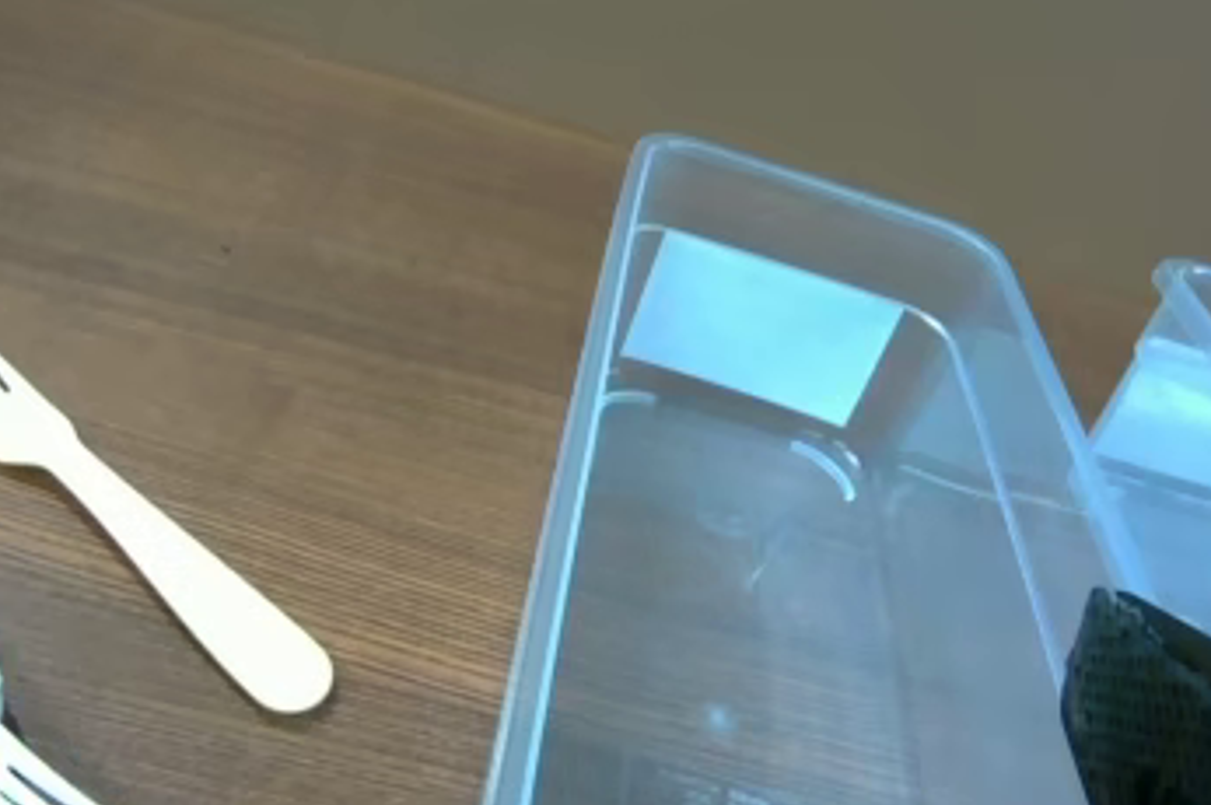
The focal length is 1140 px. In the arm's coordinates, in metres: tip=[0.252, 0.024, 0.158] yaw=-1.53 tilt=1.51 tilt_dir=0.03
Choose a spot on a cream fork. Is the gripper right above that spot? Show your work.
Cream fork: at (19, 428)
Spot straight below the gripper: below the picture
Error right in the picture ≈ -0.109 m
Error up in the picture ≈ 0.193 m
Picture right, in the arm's axes = (cos(yaw), sin(yaw)) = (cos(-1.53), sin(-1.53)) = (0.041, -0.999)
Picture up, in the arm's axes = (-sin(yaw), cos(yaw)) = (0.999, 0.041)
Move = error right × picture right + error up × picture up = -0.109 × (0.041, -0.999) + 0.193 × (0.999, 0.041) = (0.188, 0.117) m
New position = tip + move = (0.252, 0.024) + (0.188, 0.117) = (0.440, 0.141) m
Distance to move = √(0.188² + 0.117²) = 0.221 m
Lined up (within 0.02 m)? 0.221 ≥ 0.02, so no
